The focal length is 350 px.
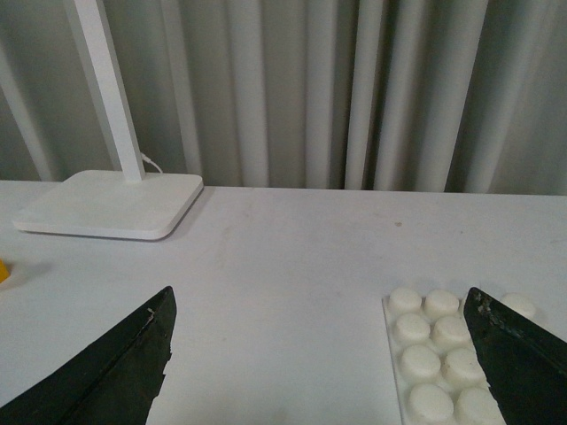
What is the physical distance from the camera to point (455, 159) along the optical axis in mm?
531

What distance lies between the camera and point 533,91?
468 millimetres

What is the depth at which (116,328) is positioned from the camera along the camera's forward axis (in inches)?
3.13

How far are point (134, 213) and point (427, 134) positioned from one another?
41.3 centimetres

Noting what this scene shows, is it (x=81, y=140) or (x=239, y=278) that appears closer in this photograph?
(x=239, y=278)

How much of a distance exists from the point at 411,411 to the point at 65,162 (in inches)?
25.51

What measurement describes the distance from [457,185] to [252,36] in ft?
1.232

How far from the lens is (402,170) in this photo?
54.1cm

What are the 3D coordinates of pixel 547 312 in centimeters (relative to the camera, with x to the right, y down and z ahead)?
(23.8, 8.7, 31.6)

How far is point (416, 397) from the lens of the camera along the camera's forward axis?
0.809 ft

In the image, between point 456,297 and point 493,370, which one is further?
point 456,297

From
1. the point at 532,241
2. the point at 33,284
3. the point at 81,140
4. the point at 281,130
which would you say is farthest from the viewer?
the point at 81,140

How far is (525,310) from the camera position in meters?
0.307

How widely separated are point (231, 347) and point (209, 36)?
0.418 metres

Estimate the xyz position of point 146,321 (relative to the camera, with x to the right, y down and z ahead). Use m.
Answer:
(-0.032, 0.025, 0.082)

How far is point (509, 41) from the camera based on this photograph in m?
0.427

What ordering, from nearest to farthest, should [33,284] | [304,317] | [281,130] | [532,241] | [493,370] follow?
[493,370]
[304,317]
[33,284]
[532,241]
[281,130]

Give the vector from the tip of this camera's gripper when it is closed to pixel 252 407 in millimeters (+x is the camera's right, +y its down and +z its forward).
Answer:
(-30, 112, 146)

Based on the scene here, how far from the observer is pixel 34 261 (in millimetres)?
388

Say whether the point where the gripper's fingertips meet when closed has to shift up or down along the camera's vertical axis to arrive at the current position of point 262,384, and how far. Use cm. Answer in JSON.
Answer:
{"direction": "down", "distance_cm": 10.3}

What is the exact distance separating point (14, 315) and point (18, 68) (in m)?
0.405

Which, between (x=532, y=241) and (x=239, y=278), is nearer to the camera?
(x=239, y=278)

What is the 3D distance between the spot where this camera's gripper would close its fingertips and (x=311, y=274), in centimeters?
27.3

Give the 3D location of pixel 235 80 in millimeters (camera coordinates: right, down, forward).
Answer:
(-70, -198, 509)

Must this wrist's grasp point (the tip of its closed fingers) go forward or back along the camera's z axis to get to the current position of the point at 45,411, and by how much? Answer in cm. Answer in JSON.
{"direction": "back", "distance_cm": 4.2}

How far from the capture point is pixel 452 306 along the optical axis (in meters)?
0.305

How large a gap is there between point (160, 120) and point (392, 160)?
1.212 ft
